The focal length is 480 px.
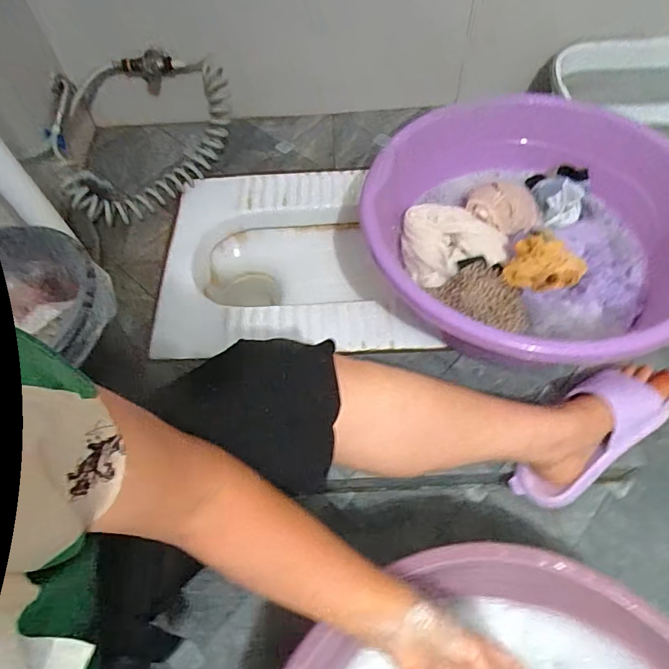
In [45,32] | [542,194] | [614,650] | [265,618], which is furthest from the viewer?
[45,32]

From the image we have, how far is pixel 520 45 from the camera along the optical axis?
113.7 cm

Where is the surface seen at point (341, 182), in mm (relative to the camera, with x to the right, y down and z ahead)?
(15, -319, 1004)

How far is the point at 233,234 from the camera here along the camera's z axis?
0.981 metres

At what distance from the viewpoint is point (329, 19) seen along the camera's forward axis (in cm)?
97.5

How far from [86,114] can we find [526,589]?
1225 millimetres

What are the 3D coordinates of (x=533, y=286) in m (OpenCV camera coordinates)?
(0.294, -0.071, 0.707)

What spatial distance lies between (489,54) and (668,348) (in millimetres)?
766

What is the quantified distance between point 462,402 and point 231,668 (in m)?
0.446

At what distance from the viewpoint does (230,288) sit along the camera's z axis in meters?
1.046

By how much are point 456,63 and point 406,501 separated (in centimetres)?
100.5

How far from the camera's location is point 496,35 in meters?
1.060

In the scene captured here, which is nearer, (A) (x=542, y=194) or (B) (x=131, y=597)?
(B) (x=131, y=597)

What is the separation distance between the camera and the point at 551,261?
26.27 inches

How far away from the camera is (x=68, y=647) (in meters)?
0.229

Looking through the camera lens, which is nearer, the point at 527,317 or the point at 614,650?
the point at 614,650

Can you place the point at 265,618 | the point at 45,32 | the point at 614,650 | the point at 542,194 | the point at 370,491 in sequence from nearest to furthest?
1. the point at 614,650
2. the point at 265,618
3. the point at 370,491
4. the point at 542,194
5. the point at 45,32

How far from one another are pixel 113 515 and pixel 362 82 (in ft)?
3.889

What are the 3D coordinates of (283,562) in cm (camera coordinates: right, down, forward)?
(-4.1, 18.2, 38.3)

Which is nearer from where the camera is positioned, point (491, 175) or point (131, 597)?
point (131, 597)

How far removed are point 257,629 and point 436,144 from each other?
79.8cm

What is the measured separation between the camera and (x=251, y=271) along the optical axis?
1032 mm

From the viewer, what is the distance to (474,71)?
1.168m
